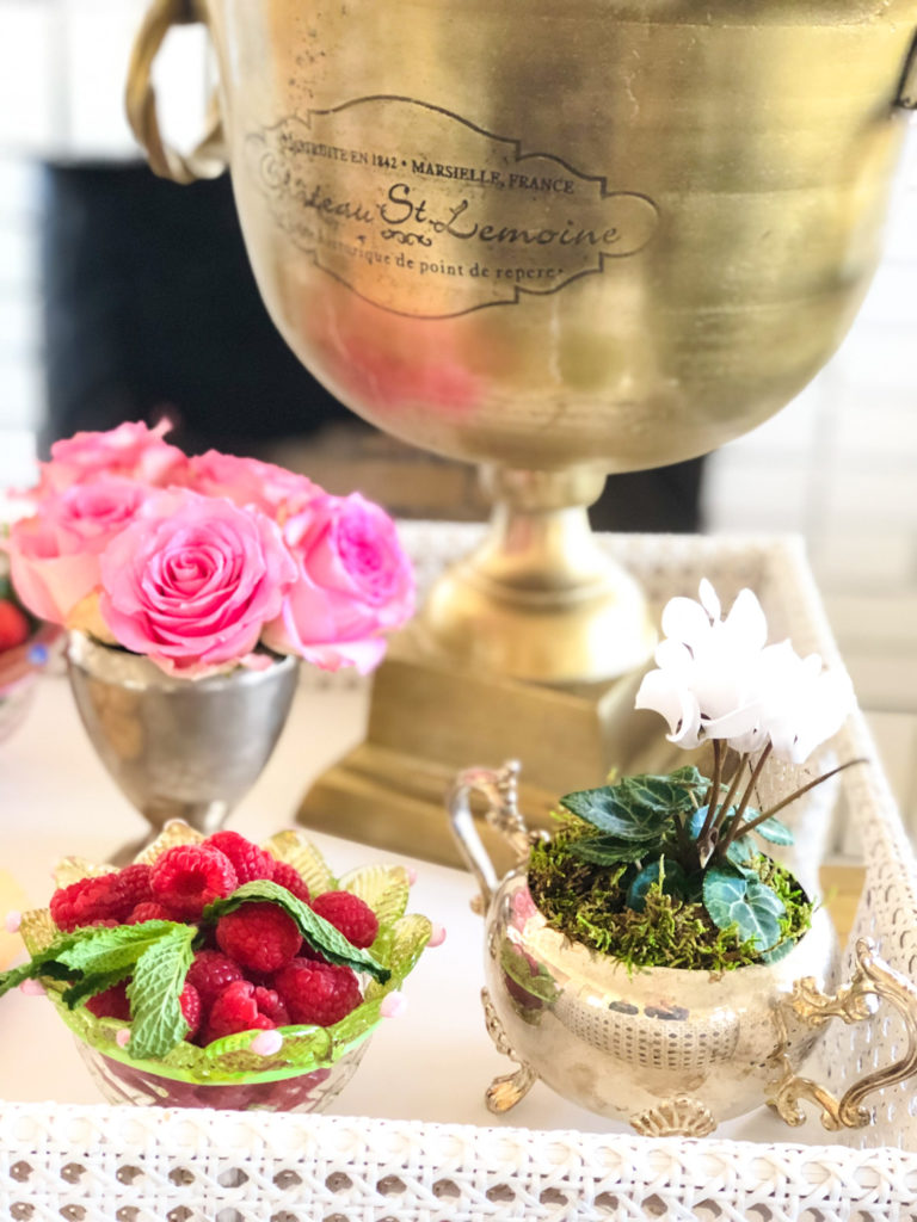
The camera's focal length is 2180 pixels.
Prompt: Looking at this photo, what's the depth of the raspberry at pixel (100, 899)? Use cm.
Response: 64.8 cm

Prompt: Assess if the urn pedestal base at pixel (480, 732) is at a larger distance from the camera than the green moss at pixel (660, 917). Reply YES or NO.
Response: YES

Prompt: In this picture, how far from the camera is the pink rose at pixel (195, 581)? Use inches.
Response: 28.7 in

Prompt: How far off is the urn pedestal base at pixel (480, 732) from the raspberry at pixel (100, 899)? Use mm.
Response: 222 mm

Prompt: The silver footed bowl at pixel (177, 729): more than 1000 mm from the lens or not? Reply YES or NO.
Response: NO

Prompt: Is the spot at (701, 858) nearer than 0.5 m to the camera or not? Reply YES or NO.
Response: NO

